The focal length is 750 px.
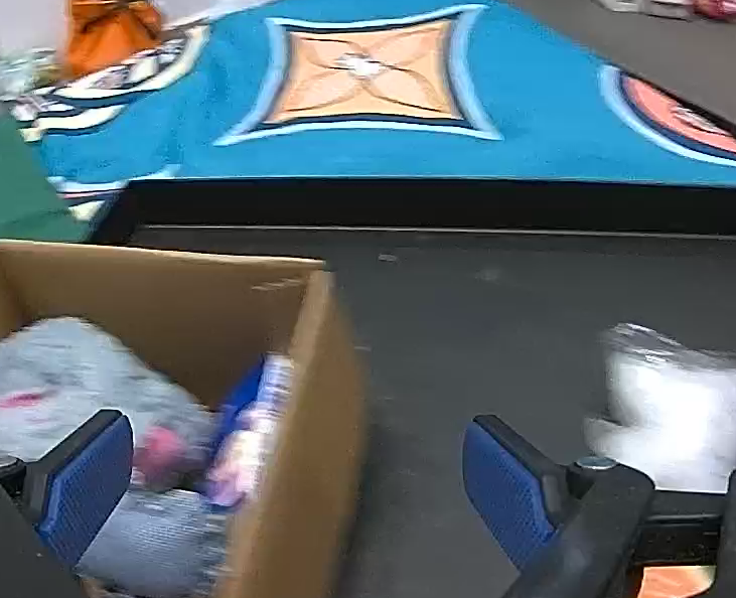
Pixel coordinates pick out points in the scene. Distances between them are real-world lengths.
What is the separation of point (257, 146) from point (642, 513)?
0.47m

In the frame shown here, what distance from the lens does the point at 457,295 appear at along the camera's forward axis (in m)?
0.39

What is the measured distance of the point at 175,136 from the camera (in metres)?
0.53

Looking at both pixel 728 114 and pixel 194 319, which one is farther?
pixel 728 114

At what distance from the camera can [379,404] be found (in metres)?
0.35

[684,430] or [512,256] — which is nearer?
[684,430]

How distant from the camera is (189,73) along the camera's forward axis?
1.949 ft

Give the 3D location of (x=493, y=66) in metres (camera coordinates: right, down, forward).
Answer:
(0.098, -0.174, 0.547)

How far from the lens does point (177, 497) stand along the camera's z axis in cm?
26.8

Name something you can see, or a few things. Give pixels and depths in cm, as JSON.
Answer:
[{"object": "white bag", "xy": [678, 407], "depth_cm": 29.0}]

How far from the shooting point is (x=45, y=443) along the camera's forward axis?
257mm

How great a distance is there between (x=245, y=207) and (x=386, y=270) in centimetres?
9.6

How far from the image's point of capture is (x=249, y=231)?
44.6 centimetres

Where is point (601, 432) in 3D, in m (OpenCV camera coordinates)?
(0.096, 0.055, 0.297)

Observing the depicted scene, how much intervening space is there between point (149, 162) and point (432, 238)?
8.83 inches

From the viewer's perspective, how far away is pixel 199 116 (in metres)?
0.55

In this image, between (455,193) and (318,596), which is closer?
(318,596)

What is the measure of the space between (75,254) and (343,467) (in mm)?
137
